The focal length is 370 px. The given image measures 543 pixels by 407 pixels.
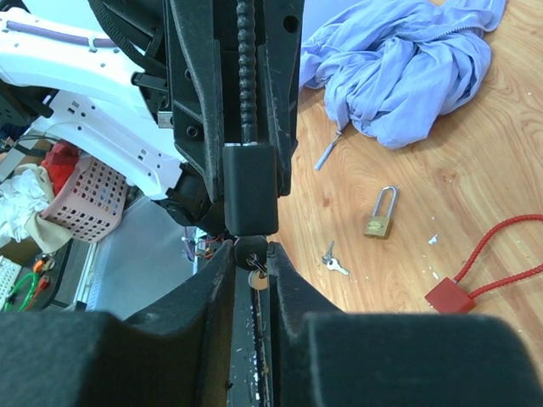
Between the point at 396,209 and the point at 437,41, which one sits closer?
the point at 396,209

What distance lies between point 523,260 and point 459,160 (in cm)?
14.3

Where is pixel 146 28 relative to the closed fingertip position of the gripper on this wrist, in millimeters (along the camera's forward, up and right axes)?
(100, 140, -80)

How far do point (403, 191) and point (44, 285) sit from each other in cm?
121.0

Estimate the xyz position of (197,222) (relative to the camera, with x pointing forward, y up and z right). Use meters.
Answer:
(0.611, -0.032, -0.124)

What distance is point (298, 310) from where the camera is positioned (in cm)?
7.9

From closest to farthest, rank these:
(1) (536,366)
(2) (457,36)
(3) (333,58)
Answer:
(1) (536,366) → (2) (457,36) → (3) (333,58)

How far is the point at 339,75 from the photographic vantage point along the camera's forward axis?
57.4 cm

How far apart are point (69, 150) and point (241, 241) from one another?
0.935 meters

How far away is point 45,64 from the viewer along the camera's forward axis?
33.8 centimetres

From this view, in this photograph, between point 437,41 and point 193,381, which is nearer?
point 193,381

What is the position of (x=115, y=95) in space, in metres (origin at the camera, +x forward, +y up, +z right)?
(0.339, 0.101, -0.146)

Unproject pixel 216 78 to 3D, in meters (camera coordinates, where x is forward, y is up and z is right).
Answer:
(0.153, 0.053, -0.023)

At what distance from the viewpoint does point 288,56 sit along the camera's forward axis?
162mm

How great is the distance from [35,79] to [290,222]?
37.4cm

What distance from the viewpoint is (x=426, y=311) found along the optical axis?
0.374 m

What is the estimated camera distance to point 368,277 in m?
0.435

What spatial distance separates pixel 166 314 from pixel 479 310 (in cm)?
35.3

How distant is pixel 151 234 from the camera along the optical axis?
0.851 m

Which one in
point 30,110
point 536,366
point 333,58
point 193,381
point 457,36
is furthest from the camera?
point 333,58

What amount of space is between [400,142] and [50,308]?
43.00 inches

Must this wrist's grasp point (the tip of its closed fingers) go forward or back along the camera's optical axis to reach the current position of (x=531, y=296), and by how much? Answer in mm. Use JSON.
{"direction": "forward", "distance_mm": 174}

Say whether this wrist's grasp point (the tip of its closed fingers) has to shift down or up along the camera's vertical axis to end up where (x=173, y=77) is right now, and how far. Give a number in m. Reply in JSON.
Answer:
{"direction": "up", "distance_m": 0.084}

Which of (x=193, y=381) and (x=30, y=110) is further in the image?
(x=30, y=110)

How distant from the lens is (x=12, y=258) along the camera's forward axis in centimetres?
148.7

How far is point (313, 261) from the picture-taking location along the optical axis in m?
0.503

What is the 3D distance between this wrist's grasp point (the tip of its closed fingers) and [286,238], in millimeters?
413
